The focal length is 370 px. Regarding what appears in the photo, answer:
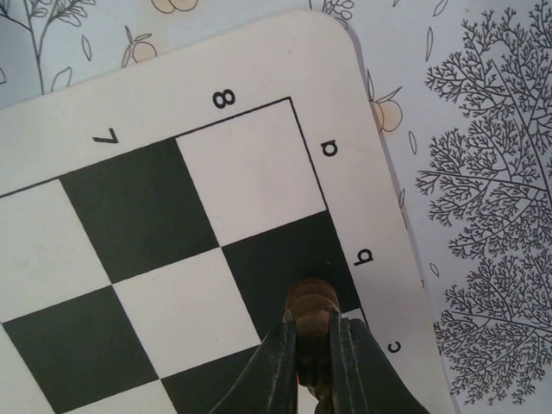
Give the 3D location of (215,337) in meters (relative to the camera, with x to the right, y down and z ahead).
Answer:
(-0.020, 0.044, 0.128)

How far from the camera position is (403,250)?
0.400 feet

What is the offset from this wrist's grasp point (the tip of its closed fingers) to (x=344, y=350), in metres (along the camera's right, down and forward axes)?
(0.002, -0.006, -0.022)

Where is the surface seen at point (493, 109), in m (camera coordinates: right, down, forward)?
(0.071, -0.032, 0.115)

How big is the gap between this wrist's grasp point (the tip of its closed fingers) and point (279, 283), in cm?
3.3

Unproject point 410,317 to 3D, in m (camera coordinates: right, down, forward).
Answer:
(0.048, 0.039, 0.127)

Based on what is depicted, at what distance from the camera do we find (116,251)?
0.122 meters

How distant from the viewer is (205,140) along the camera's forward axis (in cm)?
11.5

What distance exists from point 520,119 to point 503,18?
32 mm

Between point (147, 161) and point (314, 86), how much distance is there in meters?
0.055

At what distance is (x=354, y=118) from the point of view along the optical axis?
0.114 meters

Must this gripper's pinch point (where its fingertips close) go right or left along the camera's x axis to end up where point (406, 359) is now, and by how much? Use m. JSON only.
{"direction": "right", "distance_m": 0.036}

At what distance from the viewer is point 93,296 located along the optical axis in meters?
0.125

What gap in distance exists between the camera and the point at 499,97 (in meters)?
0.114

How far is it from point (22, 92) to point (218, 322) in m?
0.090

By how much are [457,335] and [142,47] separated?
143 millimetres

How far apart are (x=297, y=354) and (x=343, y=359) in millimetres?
18

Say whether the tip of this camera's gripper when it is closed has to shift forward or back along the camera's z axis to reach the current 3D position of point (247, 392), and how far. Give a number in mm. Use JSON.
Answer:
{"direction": "back", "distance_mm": 34}

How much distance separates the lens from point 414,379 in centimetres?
13.2

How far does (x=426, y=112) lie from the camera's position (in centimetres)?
11.5

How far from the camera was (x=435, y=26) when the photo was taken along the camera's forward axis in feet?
0.360
